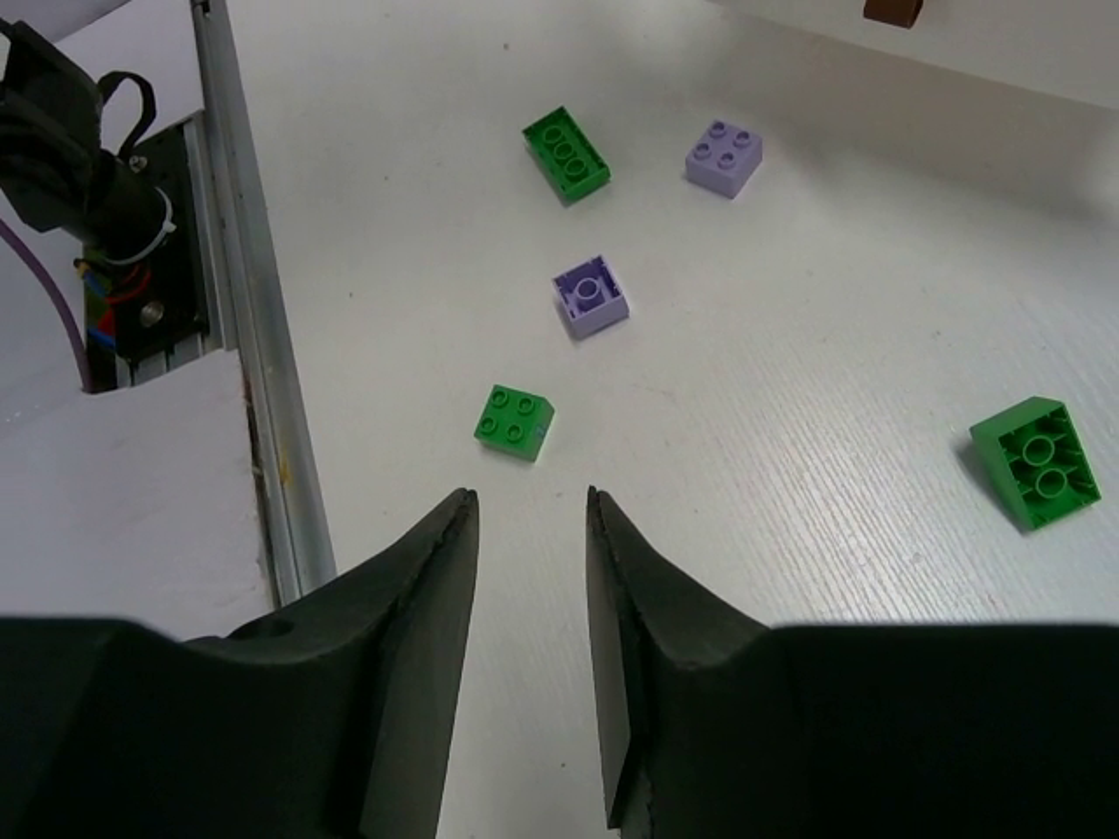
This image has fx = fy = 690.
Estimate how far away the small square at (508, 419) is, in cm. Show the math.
Real size: about 3.6 cm
Endpoints: (484, 410), (547, 433)
Size in pixels = sqrt((547 - 484)^2 + (433 - 410)^2) = 67 px
Distance from the camera = focal length * real size / size in pixels = 690 * 3.6 / 67 = 37.1 cm
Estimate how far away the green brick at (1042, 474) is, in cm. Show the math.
Real size: about 5.2 cm
Endpoints: (1011, 407), (1062, 516)
Size in pixels = sqrt((1062 - 1011)^2 + (516 - 407)^2) = 120 px
Distance from the camera = focal length * real size / size in pixels = 690 * 5.2 / 120 = 29.9 cm
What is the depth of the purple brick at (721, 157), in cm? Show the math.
Real size: about 3.6 cm
Endpoints: (695, 146), (753, 171)
Size in pixels = sqrt((753 - 695)^2 + (171 - 146)^2) = 63 px
Distance from the camera = focal length * real size / size in pixels = 690 * 3.6 / 63 = 39.4 cm
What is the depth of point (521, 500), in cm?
36.8
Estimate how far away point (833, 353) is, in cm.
34.9
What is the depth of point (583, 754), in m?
0.318
